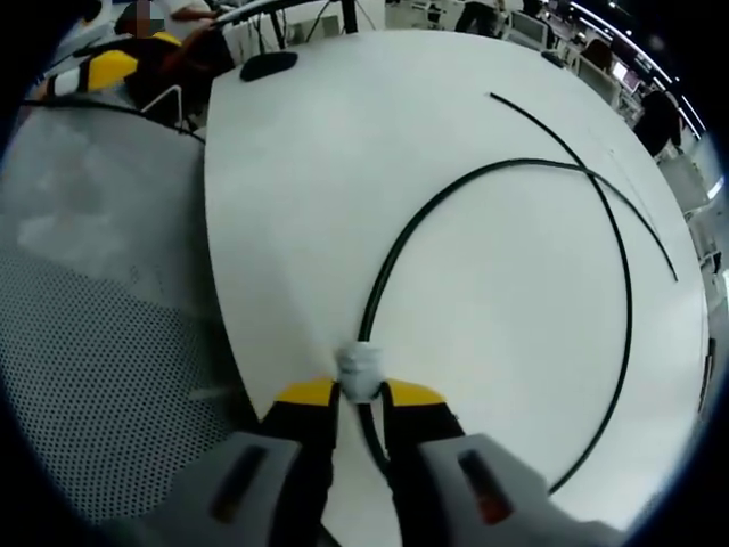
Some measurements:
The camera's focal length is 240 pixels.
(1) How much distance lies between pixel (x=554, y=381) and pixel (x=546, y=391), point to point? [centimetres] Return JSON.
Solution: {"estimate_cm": 1.0}
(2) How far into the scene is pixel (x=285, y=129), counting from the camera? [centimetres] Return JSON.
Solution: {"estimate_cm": 19.2}
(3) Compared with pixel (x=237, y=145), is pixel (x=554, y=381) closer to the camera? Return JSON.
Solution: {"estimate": true}
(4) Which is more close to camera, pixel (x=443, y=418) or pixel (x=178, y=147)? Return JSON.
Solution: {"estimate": "pixel (x=443, y=418)"}
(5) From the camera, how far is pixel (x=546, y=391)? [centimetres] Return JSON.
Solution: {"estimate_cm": 11.0}
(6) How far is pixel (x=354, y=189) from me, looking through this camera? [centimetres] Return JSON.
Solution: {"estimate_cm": 16.1}
